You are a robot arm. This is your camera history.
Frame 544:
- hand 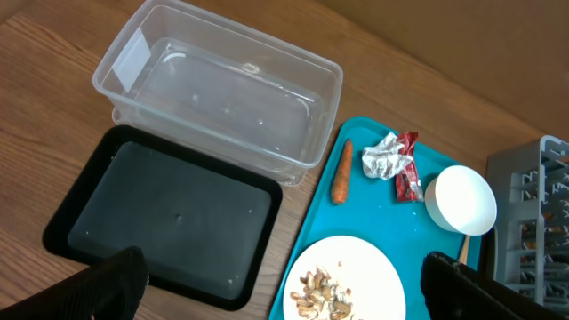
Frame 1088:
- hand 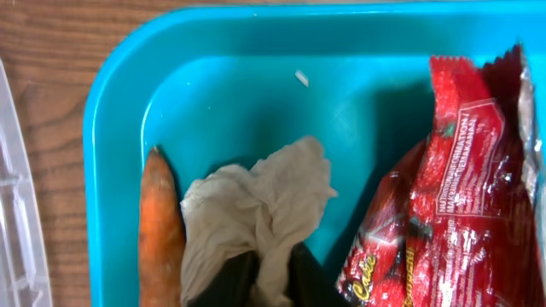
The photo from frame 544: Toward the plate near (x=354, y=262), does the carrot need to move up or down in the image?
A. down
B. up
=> A
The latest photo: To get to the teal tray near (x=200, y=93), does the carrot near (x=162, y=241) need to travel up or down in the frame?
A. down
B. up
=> B
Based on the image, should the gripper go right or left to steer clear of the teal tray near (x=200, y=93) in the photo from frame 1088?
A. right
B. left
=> A
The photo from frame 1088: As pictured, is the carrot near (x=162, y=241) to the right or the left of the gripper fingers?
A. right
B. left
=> B
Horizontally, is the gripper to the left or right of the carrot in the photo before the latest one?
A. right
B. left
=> B
